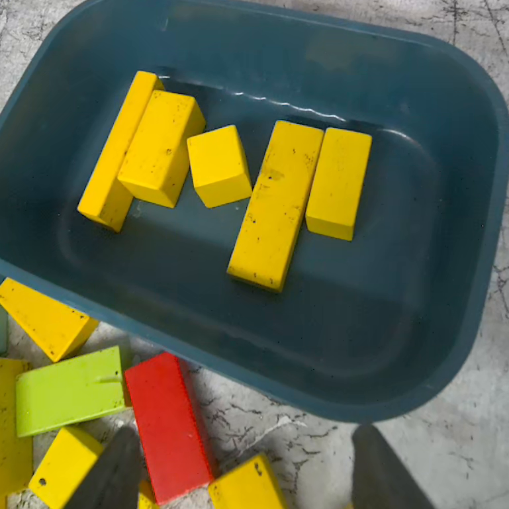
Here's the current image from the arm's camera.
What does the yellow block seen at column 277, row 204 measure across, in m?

~0.029 metres

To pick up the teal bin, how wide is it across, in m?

~0.164 metres

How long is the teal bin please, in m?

~0.246 metres

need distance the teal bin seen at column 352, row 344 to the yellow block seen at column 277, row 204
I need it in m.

~0.079 metres

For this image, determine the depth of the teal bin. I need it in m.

~0.228 metres

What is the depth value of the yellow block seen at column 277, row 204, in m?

~0.245 metres

